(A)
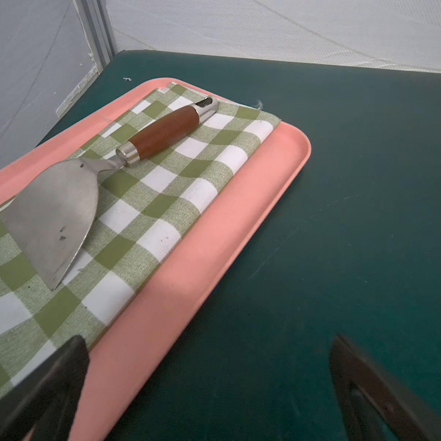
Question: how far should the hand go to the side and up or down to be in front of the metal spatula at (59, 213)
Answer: left by 10.6cm, then up by 0.8cm

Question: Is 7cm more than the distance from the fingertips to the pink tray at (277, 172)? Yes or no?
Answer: no

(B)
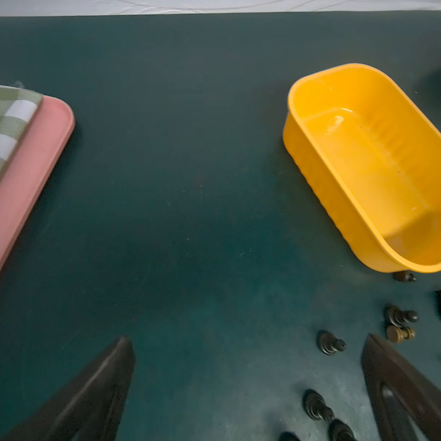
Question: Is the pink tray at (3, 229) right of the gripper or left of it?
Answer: left

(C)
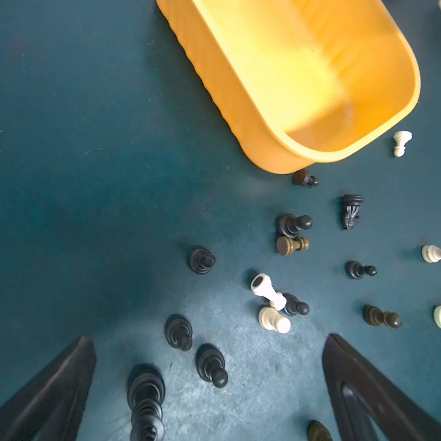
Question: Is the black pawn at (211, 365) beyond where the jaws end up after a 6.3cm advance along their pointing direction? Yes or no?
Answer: no

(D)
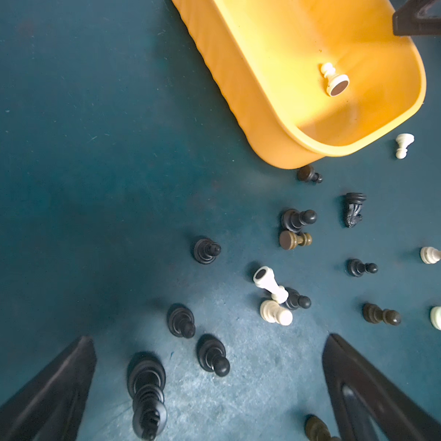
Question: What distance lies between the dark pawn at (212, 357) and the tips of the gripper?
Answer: 7.7cm

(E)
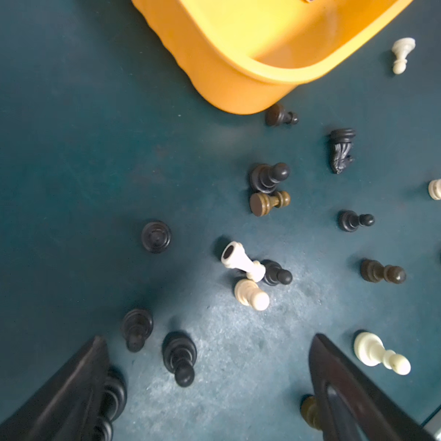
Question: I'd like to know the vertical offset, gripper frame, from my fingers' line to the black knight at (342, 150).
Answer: up by 4.4cm

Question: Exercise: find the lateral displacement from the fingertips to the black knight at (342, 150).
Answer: right by 10.1cm

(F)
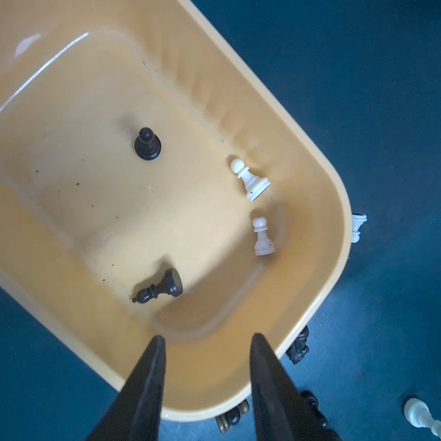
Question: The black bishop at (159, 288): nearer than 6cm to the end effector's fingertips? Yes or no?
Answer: no

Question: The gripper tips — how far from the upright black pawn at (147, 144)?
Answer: 12.8cm

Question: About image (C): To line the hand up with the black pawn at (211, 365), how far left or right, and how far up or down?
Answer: right by 0.3cm, then down by 7.7cm

